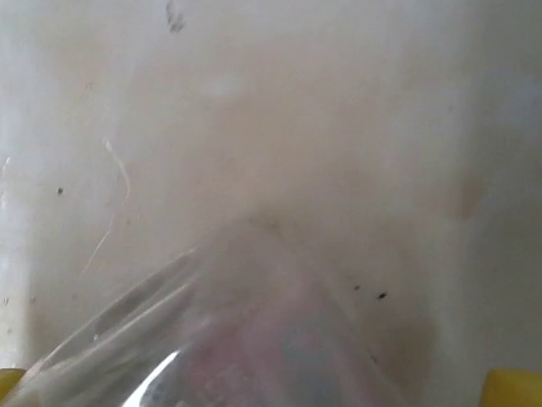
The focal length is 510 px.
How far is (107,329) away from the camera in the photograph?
0.352ft

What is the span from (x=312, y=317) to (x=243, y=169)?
3.5cm

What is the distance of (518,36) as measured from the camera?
0.11 meters

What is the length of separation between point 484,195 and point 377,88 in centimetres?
3.4

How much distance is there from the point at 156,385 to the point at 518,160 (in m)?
0.09

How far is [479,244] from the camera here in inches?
4.48

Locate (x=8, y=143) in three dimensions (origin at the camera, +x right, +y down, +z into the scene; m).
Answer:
(-0.054, -0.012, 0.101)

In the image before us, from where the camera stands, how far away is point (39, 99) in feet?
0.33

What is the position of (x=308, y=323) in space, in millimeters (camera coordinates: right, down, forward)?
(8, 26, 109)

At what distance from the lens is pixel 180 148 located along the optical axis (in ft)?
0.34

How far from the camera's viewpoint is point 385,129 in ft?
0.36

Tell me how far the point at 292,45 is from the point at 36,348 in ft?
0.28

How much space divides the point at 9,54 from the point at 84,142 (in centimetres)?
2.3

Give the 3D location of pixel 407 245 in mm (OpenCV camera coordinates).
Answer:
(30, 9, 112)

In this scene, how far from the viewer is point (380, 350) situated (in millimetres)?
115

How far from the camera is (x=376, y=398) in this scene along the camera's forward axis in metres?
0.11

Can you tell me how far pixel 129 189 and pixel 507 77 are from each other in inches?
3.31

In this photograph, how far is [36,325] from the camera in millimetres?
106
